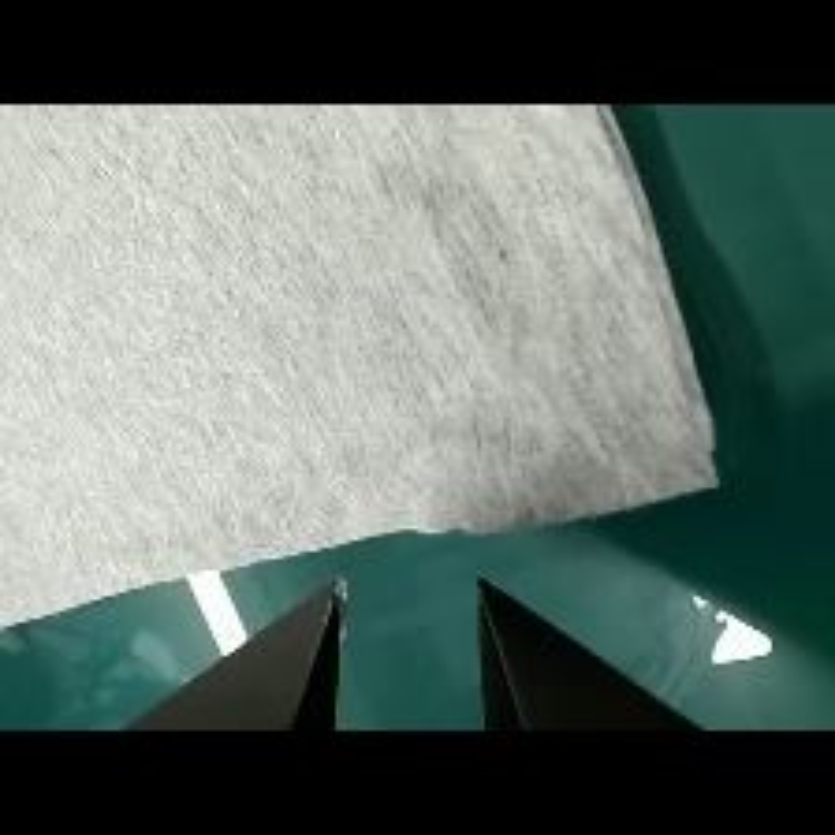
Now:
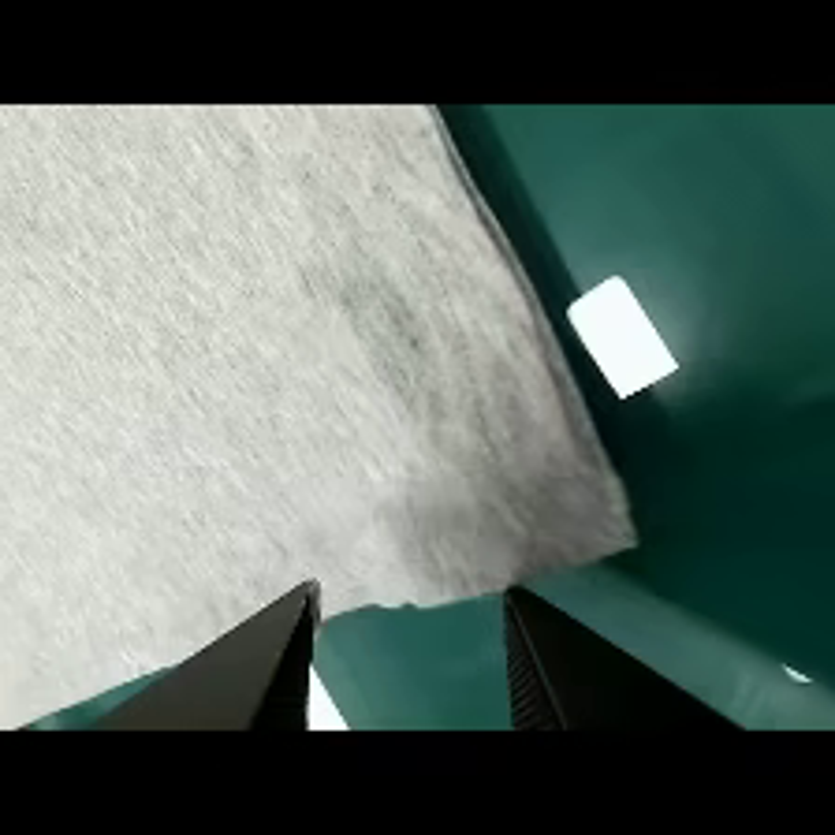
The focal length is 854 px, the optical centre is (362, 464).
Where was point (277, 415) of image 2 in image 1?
[327, 322]
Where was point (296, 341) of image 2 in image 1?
[362, 242]
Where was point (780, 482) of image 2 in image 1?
out of view
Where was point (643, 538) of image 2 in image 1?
[720, 480]
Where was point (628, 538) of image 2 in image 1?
[712, 477]
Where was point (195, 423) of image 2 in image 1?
[230, 324]
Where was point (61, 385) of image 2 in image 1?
[73, 273]
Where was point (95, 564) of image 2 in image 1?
[90, 470]
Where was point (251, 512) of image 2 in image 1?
[283, 425]
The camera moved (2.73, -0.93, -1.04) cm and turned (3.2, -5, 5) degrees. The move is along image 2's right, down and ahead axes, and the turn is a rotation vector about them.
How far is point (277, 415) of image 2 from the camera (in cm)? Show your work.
In image 1: (327, 322)
Lens distortion: small
With the camera's turn undone = (327, 322) rotated by (-3.2, 5, -5) degrees = (391, 371)
Parallax in x = 391 − 277 = 114 px
Pixels from centre = 391 − 362 = 29 px
Depth = (focal length × move right − pixels from centre × move ahead) ÷ parallax = (854 × 2.73 − 29 × (-1.04)) ÷ 114 = (2331.42 − (-30.16)) ÷ 114 = 2361.58 ÷ 114 = 20.7 cm
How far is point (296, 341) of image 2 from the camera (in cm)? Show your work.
In image 1: (362, 242)
Lens distortion: small
With the camera's turn undone = (362, 242) rotated by (-3.2, 5, -5) degrees = (419, 289)
Parallax in x = 419 − 296 = 123 px
Pixels from centre = 419 − 362 = 57 px
Depth = (focal length × move right − pixels from centre × move ahead) ÷ parallax = (854 × 2.73 − 57 × (-1.04)) ÷ 123 = (2331.42 − (-59.28)) ÷ 123 = 2390.7 ÷ 123 = 19.4 cm
